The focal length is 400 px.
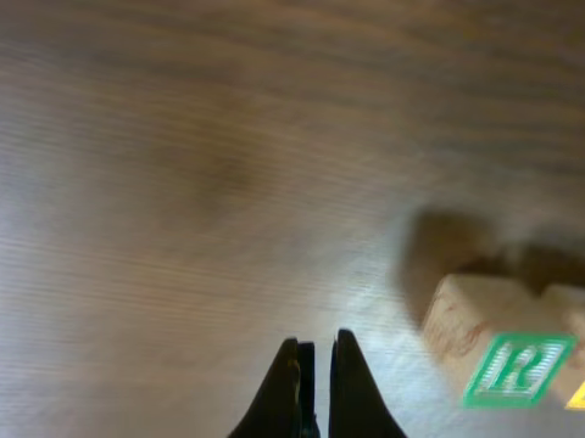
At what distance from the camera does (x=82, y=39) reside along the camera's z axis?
9.3 centimetres

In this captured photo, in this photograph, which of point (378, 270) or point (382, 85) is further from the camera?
point (378, 270)

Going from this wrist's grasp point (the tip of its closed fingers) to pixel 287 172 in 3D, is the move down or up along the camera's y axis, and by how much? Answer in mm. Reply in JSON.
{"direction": "up", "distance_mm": 47}

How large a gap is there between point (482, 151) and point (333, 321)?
75 mm

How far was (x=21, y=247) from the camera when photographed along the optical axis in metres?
0.11

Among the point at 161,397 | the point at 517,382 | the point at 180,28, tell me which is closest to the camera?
the point at 180,28

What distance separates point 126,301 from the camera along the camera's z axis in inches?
4.90

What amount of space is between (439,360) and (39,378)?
0.14 meters

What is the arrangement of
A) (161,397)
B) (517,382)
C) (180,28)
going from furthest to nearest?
1. (161,397)
2. (517,382)
3. (180,28)

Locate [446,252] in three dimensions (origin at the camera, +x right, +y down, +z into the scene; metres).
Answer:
(0.053, 0.011, 0.134)

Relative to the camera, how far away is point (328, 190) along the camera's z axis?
0.388 ft

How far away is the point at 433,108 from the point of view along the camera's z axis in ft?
0.37

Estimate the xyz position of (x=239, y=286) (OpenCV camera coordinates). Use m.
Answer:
(-0.017, 0.022, 0.128)

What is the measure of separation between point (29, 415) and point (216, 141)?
117mm

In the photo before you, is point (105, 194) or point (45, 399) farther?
point (45, 399)

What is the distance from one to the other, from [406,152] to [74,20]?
91 millimetres

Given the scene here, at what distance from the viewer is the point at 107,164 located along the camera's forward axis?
0.11m

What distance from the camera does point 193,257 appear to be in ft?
0.40

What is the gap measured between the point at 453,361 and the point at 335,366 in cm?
7.2

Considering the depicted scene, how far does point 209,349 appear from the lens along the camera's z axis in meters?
0.14

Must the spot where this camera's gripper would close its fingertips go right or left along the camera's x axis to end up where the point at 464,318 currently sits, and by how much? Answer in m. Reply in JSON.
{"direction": "right", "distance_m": 0.053}

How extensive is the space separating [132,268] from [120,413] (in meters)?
0.06

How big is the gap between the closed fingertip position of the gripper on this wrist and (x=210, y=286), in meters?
0.04

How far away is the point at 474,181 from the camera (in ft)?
0.41

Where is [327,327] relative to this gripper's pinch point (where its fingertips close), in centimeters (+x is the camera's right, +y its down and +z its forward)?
(1.0, 0.5, 4.5)

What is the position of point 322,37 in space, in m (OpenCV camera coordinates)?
(0.008, -0.046, 0.100)

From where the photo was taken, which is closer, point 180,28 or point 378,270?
point 180,28
